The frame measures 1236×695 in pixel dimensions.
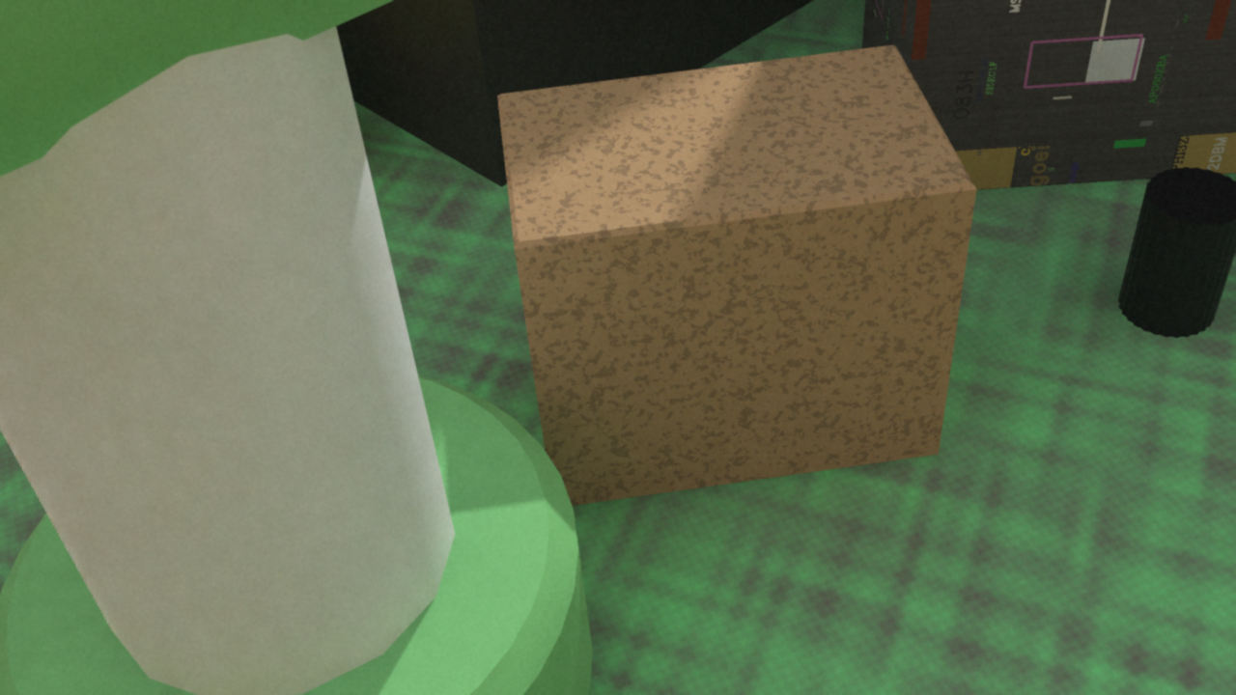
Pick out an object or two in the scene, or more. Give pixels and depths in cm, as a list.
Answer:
- box (736, 269): 20.9 cm

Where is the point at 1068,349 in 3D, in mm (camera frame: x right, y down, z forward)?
(91, 0, 265)

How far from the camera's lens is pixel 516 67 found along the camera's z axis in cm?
30.4

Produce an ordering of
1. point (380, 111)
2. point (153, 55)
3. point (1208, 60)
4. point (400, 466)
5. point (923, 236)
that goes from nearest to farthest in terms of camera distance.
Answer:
1. point (153, 55)
2. point (400, 466)
3. point (923, 236)
4. point (1208, 60)
5. point (380, 111)

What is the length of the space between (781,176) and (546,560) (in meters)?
0.071

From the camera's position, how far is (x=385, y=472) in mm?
166

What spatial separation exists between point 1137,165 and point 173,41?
246 millimetres

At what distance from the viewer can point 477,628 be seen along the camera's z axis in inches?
7.17

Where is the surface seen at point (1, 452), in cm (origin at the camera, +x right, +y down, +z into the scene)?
(-12.4, 2.1, 26.4)

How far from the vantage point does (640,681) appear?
0.215m

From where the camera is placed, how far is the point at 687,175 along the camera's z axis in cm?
21.1

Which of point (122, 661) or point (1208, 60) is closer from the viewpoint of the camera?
point (122, 661)

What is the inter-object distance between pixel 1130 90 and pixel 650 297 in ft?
0.460

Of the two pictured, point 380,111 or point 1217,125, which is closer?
point 1217,125

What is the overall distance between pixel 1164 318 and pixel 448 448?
0.487ft

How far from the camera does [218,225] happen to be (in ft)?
0.422

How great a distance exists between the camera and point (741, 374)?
0.225 m

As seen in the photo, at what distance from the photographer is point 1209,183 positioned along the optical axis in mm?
255
